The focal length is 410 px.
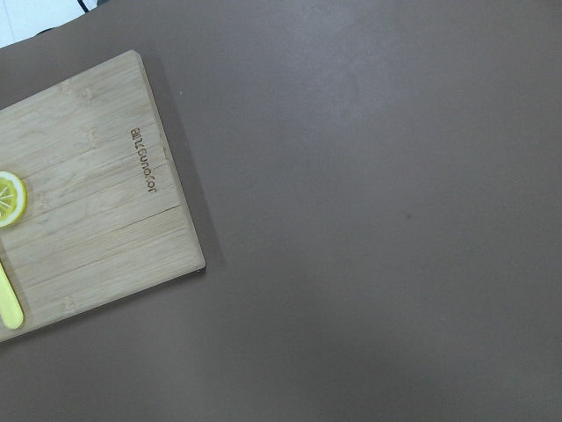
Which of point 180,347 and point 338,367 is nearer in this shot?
point 338,367

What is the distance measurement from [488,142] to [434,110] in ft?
0.186

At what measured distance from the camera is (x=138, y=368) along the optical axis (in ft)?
1.331

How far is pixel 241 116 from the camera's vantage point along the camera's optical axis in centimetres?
41.3

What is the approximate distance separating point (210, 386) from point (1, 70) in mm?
425

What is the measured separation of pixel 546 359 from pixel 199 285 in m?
0.317

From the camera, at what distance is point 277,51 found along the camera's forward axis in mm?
413

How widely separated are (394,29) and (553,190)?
0.681 feet

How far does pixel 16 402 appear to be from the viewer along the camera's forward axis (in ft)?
1.394

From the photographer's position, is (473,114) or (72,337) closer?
(473,114)

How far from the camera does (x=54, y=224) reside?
0.420 m

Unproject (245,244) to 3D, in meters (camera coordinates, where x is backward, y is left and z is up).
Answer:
(-0.399, 0.035, -0.035)

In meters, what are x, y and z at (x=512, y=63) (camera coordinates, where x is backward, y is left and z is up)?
(-0.370, -0.212, 0.134)

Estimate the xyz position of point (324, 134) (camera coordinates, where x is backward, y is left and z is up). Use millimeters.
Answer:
(-396, -42, 74)

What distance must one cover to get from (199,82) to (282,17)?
10.8 cm

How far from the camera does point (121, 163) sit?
414 mm

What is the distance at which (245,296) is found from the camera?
1.292ft

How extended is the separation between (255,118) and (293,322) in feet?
0.670

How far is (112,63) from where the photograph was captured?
1.402ft

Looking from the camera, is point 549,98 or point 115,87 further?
point 115,87

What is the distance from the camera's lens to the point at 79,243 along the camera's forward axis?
413 mm
